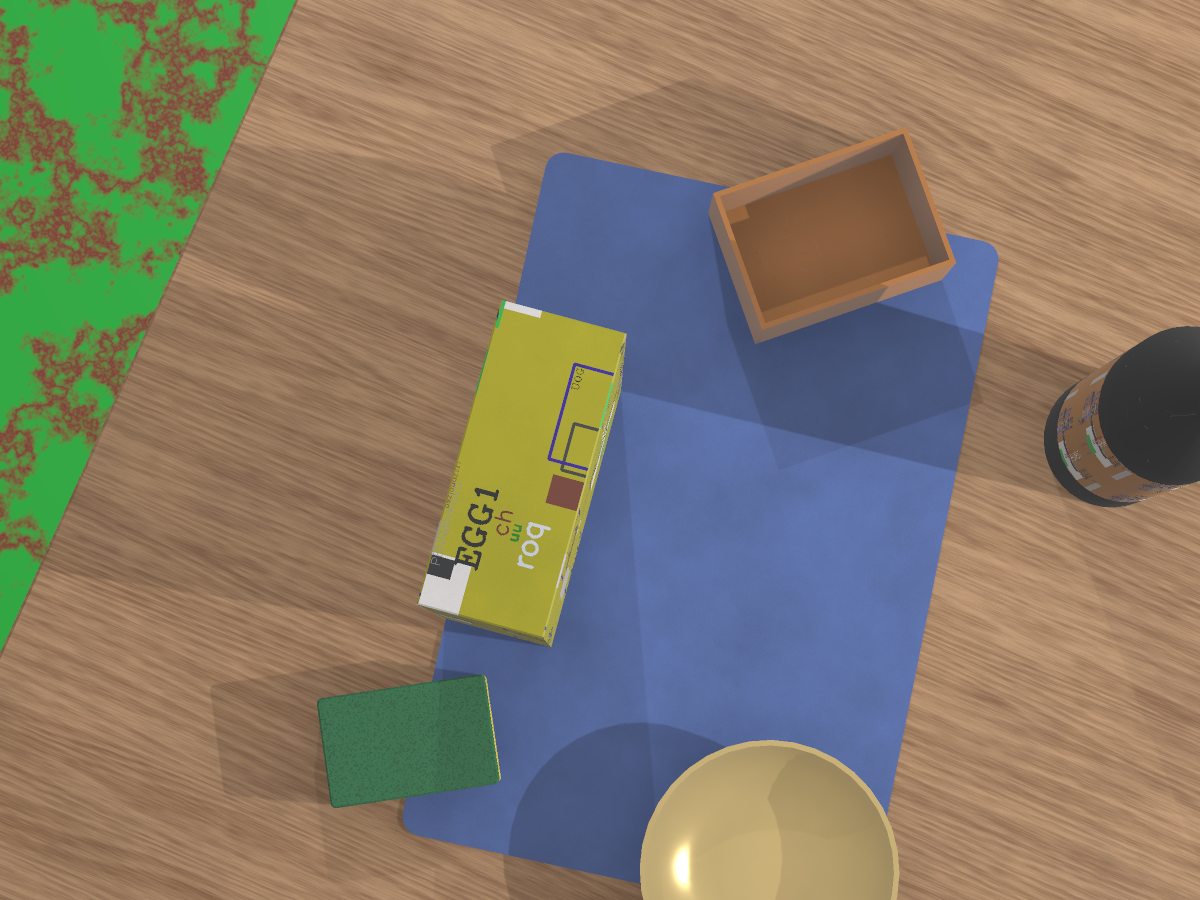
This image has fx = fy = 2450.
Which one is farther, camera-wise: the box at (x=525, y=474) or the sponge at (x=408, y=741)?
the sponge
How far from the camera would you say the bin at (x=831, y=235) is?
1.40 metres
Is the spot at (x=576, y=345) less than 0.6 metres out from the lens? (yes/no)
no
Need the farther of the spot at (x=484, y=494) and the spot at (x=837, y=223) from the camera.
the spot at (x=837, y=223)
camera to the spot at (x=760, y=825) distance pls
1.36 metres
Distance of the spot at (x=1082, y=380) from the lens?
1.34 metres
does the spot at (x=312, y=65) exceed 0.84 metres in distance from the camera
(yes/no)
yes
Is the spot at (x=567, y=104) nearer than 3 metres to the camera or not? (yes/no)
yes
